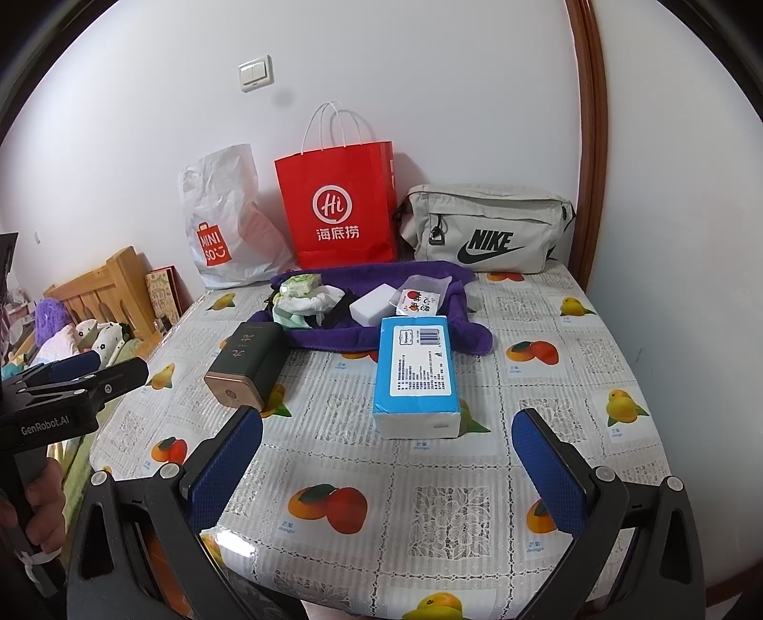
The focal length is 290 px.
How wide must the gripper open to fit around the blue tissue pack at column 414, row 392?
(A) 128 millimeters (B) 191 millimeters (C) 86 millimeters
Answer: (C) 86 millimeters
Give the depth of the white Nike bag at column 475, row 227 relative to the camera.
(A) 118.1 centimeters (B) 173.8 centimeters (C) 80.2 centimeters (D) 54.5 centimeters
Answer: (D) 54.5 centimeters
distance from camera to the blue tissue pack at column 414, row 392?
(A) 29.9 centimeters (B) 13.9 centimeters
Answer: (A) 29.9 centimeters
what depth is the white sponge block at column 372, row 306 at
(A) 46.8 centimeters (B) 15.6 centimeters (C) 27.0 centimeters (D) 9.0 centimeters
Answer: (A) 46.8 centimeters
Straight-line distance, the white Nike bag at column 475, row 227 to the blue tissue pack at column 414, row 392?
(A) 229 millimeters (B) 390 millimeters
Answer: (B) 390 millimeters
